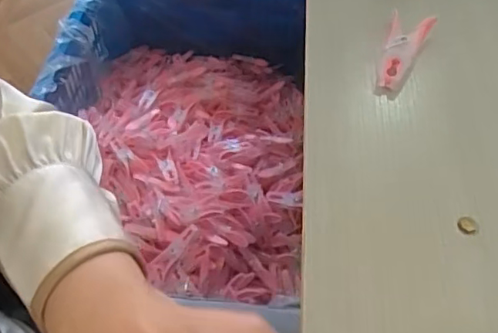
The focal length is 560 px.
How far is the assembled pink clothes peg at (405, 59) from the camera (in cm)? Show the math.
Edges: (434, 16), (378, 95)
True size ≈ 7.1 cm
Size in pixels = sqrt((434 - 378)^2 + (95 - 16)^2) = 97 px
Distance from the camera = focal length * true size / size in pixels = 560 * 7.1 / 97 = 41.0 cm
